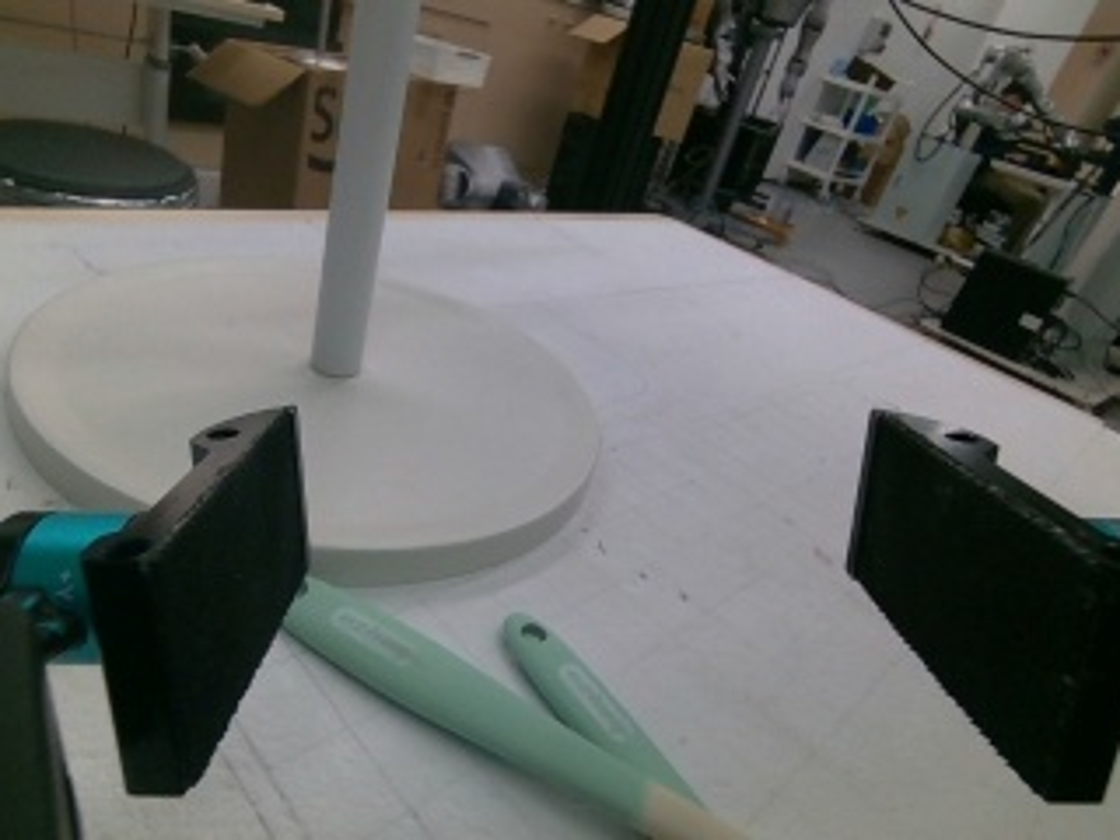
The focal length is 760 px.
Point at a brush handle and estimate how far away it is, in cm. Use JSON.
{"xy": [344, 628], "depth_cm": 18.6}
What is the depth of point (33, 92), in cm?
162.8
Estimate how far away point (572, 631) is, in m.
0.22
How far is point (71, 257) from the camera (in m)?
0.34
